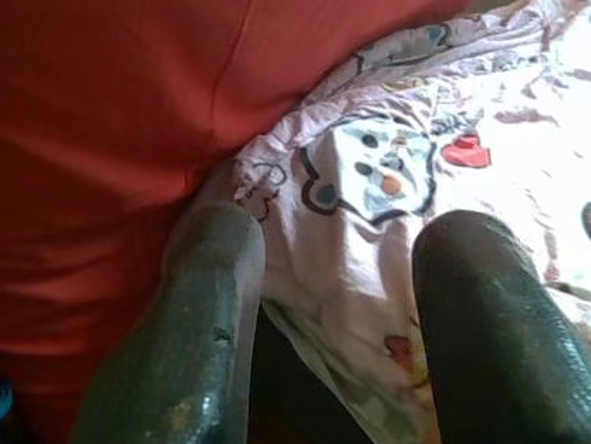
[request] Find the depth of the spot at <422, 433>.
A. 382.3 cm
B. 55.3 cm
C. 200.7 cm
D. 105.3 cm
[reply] B
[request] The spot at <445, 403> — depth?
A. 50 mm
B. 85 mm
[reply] B
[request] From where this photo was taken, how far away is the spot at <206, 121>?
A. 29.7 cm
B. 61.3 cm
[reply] B
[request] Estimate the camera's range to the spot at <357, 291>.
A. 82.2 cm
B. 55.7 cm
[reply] B
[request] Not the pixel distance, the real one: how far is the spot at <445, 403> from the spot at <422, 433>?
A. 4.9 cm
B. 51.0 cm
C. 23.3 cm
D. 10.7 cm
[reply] B
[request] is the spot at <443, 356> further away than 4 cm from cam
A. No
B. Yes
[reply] B
